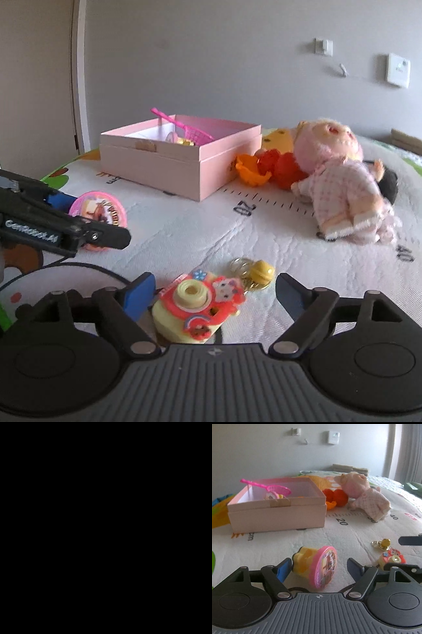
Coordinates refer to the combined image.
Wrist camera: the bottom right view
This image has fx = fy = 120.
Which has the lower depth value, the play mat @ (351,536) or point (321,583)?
point (321,583)
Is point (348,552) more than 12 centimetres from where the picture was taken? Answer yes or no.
yes
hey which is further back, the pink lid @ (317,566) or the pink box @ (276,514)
the pink box
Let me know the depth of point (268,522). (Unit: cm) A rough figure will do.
~22 centimetres
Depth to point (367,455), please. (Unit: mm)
~1312 millimetres
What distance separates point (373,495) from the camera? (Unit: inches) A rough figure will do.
~11 inches
